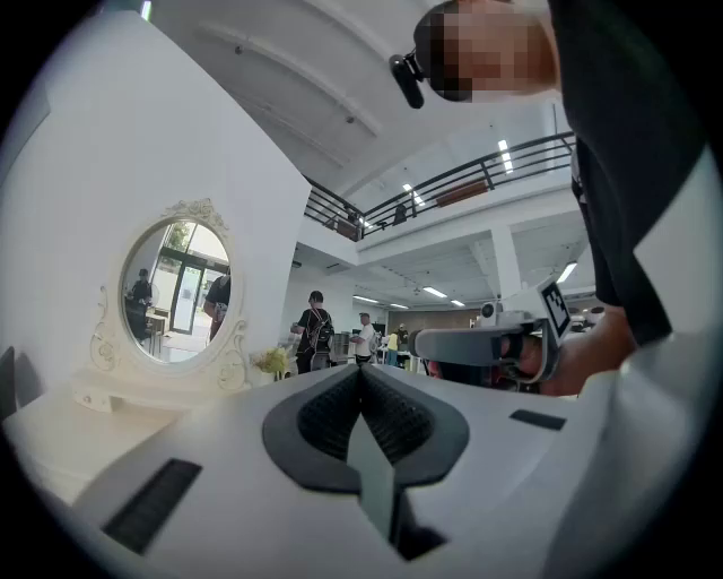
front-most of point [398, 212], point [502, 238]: point [502, 238]
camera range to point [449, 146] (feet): 8
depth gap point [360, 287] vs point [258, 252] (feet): 13
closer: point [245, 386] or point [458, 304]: point [245, 386]
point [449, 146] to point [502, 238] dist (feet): 8
